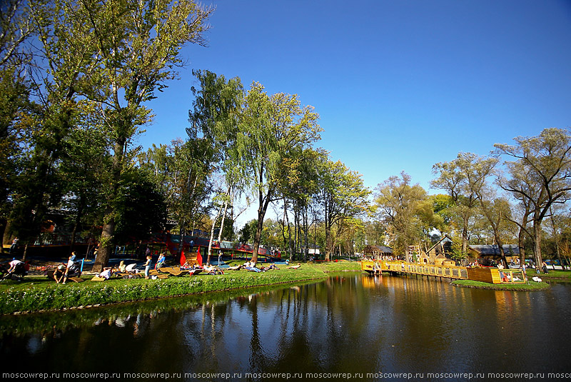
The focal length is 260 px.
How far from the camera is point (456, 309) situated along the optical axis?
1405 centimetres

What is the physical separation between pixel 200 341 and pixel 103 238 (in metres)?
11.5

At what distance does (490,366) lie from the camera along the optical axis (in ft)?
23.0

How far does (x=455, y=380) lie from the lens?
20.5 feet

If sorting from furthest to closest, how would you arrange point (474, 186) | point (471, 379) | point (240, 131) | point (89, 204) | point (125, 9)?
point (474, 186), point (240, 131), point (89, 204), point (125, 9), point (471, 379)

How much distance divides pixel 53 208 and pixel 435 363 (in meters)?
31.1

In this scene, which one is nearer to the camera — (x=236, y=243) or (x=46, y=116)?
(x=46, y=116)

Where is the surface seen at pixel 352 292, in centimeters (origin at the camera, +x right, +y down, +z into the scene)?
(541, 812, 2073)

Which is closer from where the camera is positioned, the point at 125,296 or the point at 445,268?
the point at 125,296

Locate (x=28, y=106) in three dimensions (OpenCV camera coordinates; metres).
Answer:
(-15.75, -5.16, 15.84)

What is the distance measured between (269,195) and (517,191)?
31.8 meters

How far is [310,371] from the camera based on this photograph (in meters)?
6.68

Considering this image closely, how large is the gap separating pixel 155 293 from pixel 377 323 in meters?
11.8

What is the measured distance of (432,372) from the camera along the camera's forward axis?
666 centimetres

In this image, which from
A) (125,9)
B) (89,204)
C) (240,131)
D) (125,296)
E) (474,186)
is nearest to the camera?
(125,296)

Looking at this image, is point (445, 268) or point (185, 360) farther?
point (445, 268)

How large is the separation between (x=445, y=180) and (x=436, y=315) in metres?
35.2

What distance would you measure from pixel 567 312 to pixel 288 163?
24.2 meters

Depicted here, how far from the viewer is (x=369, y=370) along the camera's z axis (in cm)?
676

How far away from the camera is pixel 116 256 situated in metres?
29.1

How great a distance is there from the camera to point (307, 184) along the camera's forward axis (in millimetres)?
34062

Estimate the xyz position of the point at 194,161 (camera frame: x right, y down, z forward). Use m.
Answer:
(-10.20, -3.36, 29.00)

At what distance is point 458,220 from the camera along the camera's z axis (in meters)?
46.2
